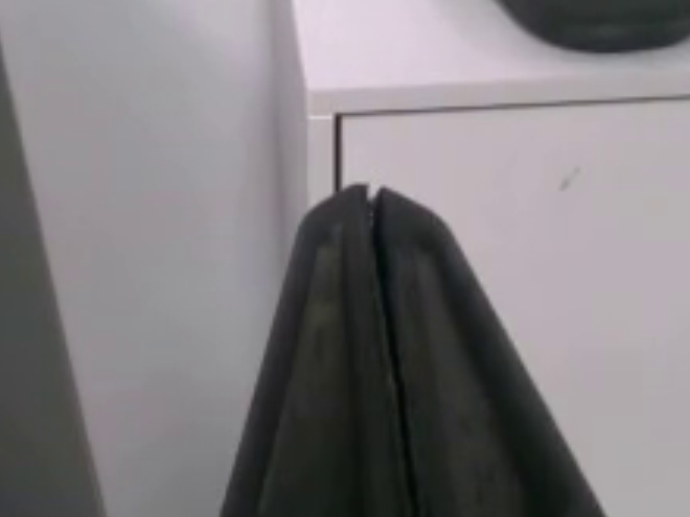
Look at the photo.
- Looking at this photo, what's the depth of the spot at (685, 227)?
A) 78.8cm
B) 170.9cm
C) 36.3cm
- C)
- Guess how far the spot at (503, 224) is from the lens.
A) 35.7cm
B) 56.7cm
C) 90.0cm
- A)
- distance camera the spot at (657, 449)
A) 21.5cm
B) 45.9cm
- B)
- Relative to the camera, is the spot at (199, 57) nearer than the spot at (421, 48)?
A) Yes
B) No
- B)
